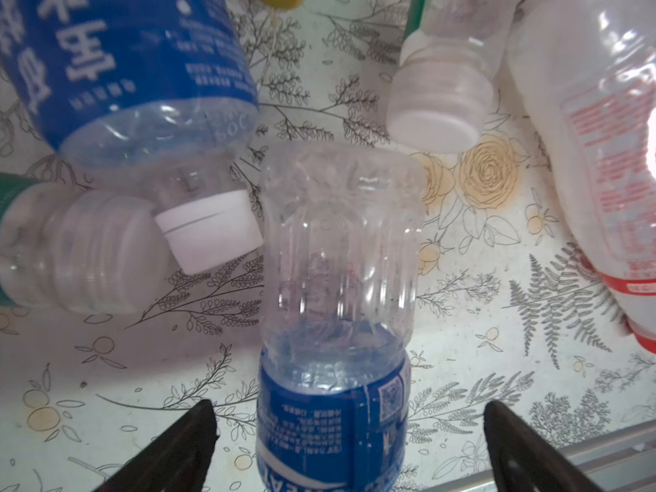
fingertip-to-bottle at (131,79) distance ... 10.9 centimeters
fingertip-to-blue label at (93,57) distance ... 11.6 centimeters
